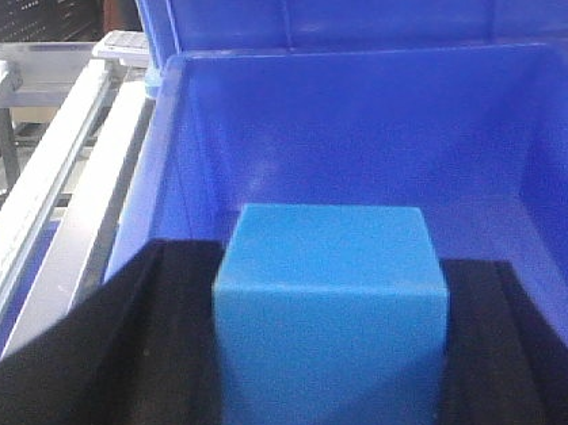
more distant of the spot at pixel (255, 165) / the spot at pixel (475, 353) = spot at pixel (255, 165)
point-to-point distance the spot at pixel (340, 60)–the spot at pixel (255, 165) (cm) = 13.3
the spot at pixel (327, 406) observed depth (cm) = 11.0
